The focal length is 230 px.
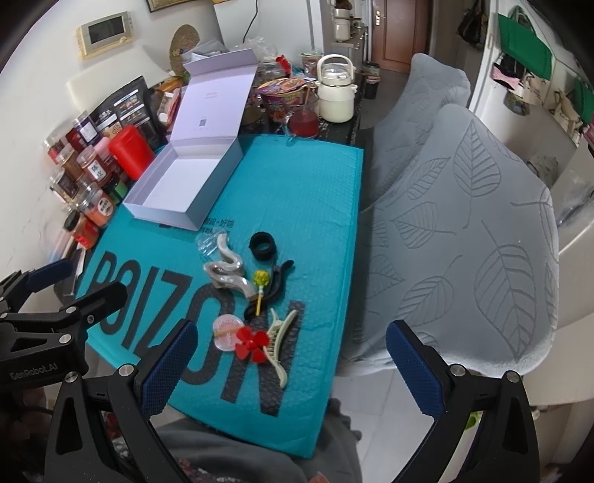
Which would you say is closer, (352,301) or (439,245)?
(439,245)

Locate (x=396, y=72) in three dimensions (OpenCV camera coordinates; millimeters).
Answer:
(1678, -2915, 2523)

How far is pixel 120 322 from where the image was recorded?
0.34 meters

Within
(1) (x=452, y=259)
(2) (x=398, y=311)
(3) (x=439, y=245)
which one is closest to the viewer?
(1) (x=452, y=259)

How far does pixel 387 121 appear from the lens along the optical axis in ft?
2.46

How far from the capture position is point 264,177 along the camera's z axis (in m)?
0.46

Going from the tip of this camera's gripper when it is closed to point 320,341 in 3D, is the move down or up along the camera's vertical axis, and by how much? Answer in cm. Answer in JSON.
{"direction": "down", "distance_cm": 8.5}

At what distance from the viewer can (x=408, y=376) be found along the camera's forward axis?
81 millimetres

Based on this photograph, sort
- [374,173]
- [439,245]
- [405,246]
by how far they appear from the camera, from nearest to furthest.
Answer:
1. [439,245]
2. [405,246]
3. [374,173]

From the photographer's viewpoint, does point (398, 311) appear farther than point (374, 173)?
No

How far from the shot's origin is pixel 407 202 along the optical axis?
16.60 inches

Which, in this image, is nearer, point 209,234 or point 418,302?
point 418,302

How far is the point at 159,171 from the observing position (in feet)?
1.67

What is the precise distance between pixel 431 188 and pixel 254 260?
1.135 ft

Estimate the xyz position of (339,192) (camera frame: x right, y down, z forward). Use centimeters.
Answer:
(9.0, -11.6, 41.6)

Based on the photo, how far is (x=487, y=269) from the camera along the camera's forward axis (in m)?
0.22

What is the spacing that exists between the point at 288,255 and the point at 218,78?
0.51 meters

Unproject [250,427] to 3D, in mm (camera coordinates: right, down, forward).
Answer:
(-57, 237, 244)

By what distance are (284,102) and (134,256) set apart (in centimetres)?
52.8

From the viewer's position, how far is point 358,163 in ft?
1.43

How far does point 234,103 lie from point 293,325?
501 millimetres

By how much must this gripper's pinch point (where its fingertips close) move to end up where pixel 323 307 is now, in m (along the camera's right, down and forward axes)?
(0.045, 0.042, 0.194)

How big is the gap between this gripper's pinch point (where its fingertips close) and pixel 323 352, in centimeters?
19.3

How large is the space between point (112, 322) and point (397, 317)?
0.55 meters

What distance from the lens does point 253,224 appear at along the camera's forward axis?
411 millimetres

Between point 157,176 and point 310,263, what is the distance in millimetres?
468

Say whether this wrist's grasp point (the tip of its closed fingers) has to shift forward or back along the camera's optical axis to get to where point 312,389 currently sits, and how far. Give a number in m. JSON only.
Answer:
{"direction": "forward", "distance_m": 0.136}
